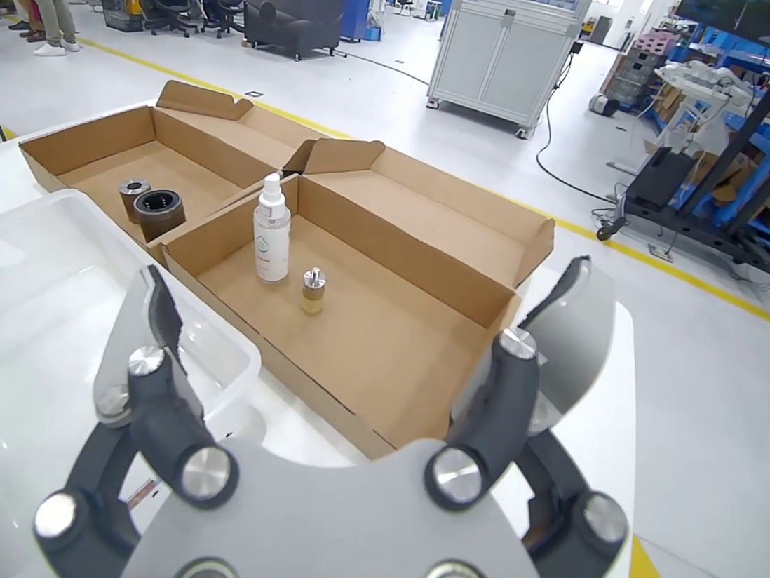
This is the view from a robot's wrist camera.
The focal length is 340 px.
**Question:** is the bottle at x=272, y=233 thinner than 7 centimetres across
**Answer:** Yes

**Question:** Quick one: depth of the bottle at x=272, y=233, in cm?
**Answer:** 36.0

